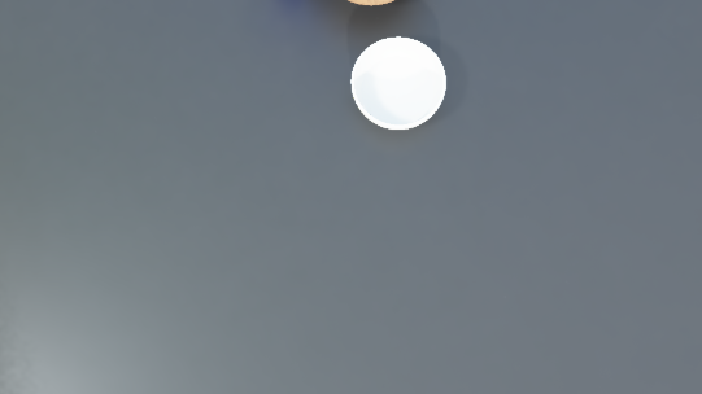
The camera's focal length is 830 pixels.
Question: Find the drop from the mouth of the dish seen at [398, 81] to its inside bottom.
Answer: approx. 3 centimetres

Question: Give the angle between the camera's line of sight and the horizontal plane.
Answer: approx. 80 deg

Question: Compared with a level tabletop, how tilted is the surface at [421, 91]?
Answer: approx. 0 deg

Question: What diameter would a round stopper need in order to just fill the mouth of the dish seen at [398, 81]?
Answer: approx. 9 centimetres

